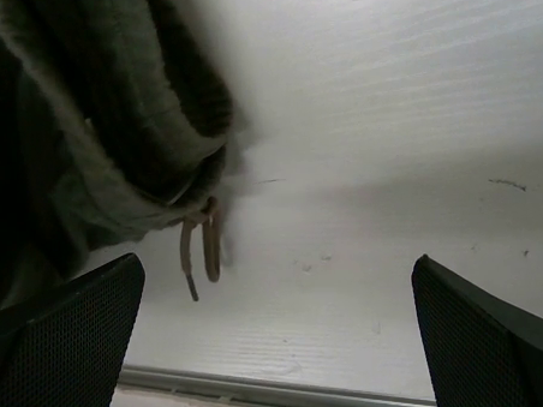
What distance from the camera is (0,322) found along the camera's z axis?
0.307 ft

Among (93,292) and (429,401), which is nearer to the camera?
(93,292)

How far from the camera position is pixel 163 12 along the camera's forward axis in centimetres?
21.5

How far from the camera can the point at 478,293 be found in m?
0.107

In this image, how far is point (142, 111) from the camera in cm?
20.1

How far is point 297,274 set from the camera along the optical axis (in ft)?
0.901

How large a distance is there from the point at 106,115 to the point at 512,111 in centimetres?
16.7

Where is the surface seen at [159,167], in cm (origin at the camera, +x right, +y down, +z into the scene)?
(-5.0, -1.6, 21.2)

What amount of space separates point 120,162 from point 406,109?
0.409 ft

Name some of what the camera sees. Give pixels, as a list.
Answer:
- shorts (57, 119)

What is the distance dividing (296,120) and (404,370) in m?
0.164

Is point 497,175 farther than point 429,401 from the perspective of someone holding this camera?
No

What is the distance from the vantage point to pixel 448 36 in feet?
0.584

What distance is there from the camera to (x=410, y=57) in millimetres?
188

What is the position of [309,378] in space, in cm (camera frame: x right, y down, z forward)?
(2.6, 12.0, 31.9)

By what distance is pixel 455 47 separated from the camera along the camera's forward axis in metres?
0.179

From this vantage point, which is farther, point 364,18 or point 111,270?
point 364,18
